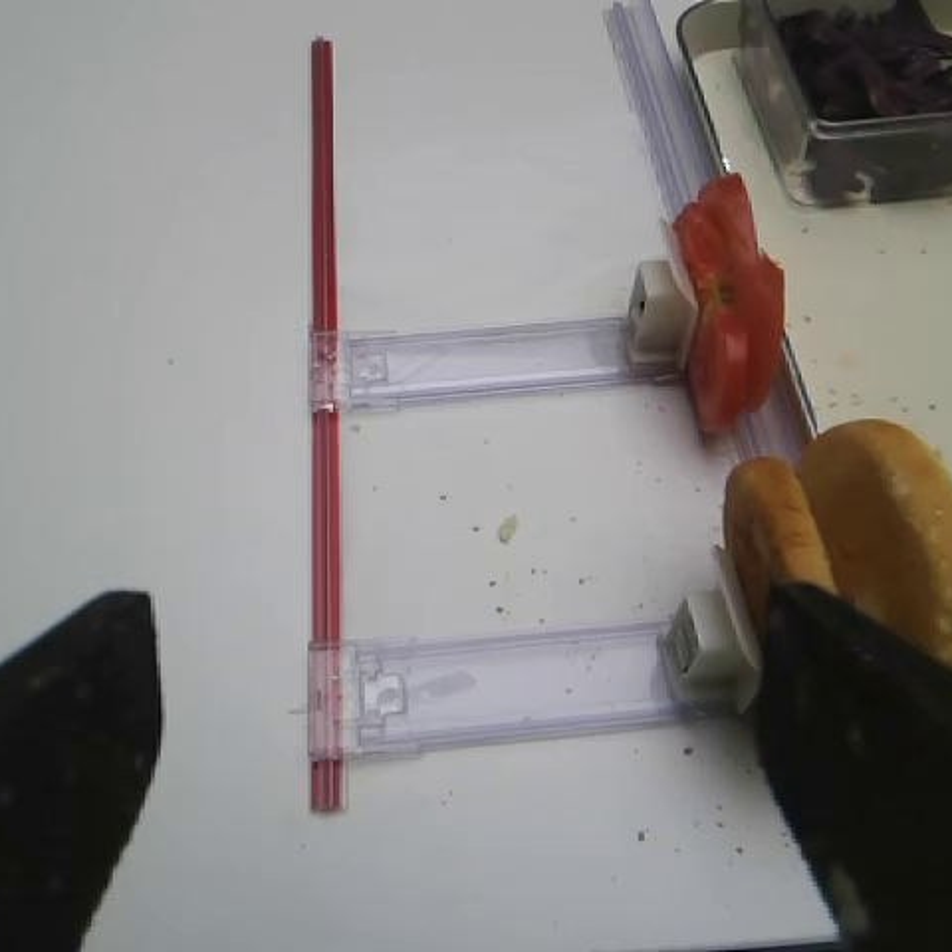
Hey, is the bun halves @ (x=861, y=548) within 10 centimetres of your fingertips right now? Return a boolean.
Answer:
false
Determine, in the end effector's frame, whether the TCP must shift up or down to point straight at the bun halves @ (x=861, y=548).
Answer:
down
